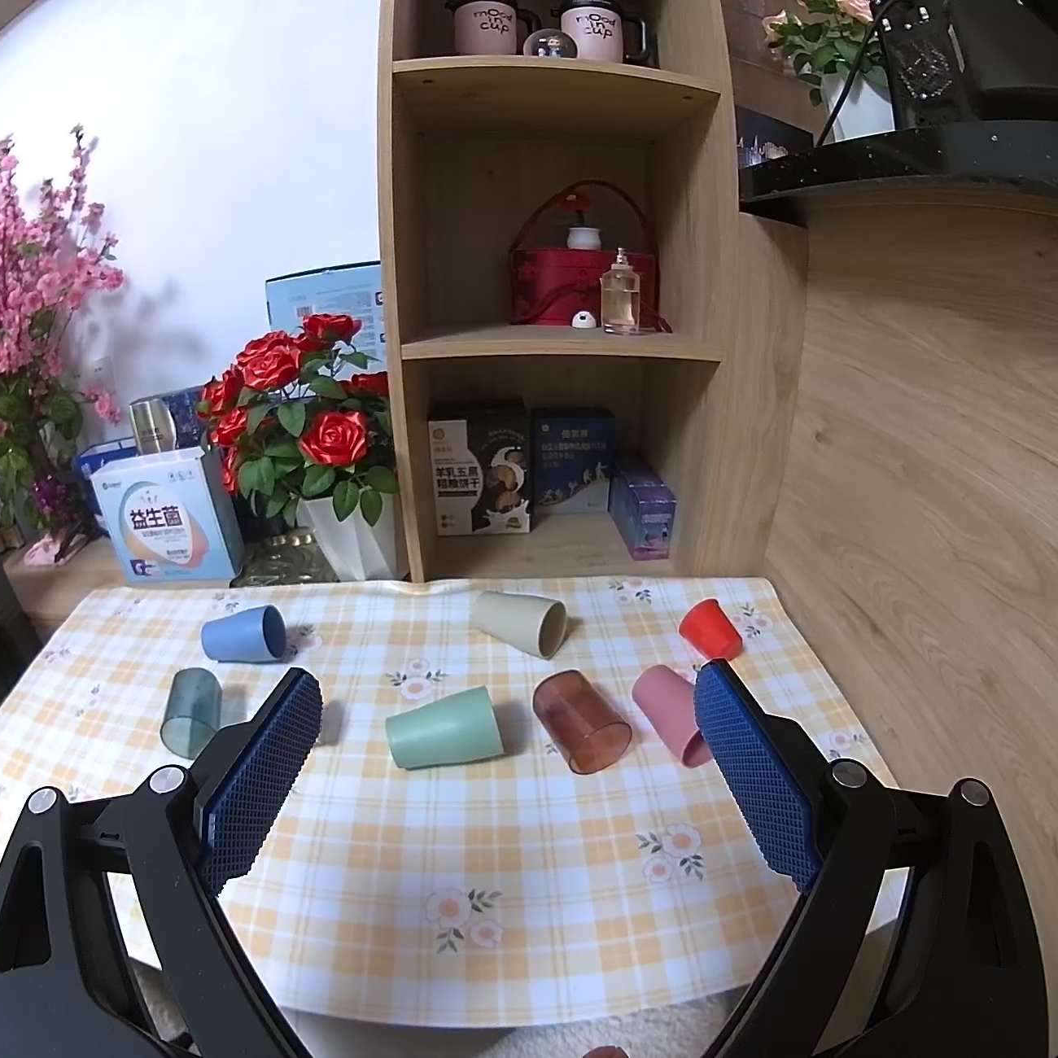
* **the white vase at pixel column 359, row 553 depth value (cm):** 71
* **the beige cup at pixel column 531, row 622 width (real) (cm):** 6
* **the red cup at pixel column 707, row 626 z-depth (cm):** 57
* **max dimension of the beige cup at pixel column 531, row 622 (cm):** 12
